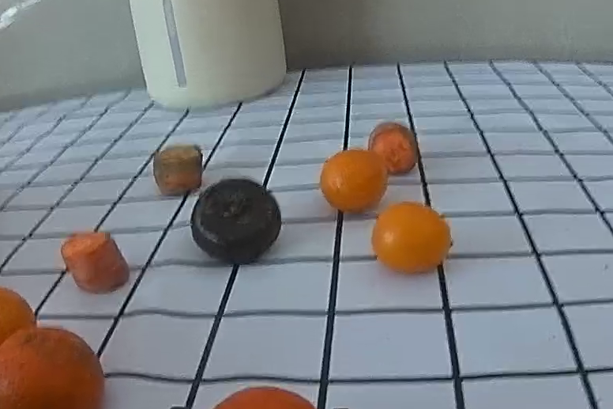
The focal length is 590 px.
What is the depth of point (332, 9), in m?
0.56
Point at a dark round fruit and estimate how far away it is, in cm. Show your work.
Pixel: (237, 218)
Opposite edges: (195, 204), (277, 237)
Size in pixels = sqrt((277 - 195)^2 + (237 - 204)^2) = 88 px
Real size: about 4.2 cm
Depth = focal length * real size / size in pixels = 590 * 4.2 / 88 = 28.2 cm
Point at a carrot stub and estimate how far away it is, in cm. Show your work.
Pixel: (92, 257)
Opposite edges: (79, 232), (110, 291)
Size in pixels = sqrt((110 - 79)^2 + (291 - 232)^2) = 67 px
Real size: about 3.2 cm
Depth = focal length * real size / size in pixels = 590 * 3.2 / 67 = 28.2 cm
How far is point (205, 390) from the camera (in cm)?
21.1
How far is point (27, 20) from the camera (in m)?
0.61
